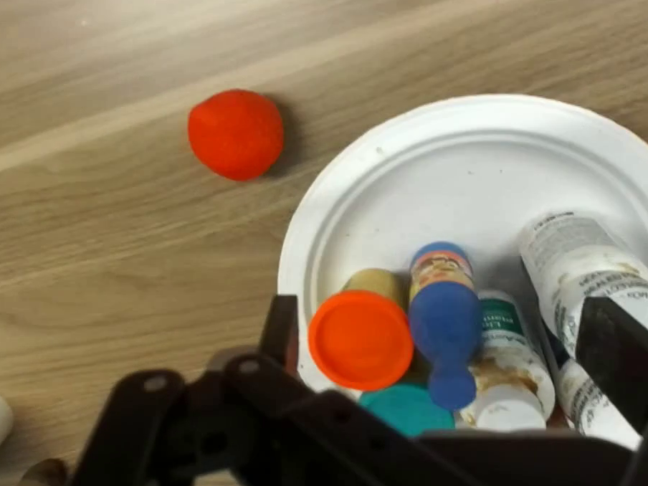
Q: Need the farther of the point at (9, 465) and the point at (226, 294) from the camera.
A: point at (9, 465)
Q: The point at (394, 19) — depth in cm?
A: 25
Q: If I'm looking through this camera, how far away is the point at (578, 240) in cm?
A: 22
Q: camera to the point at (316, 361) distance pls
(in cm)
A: 25
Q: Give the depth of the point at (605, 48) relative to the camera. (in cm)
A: 24
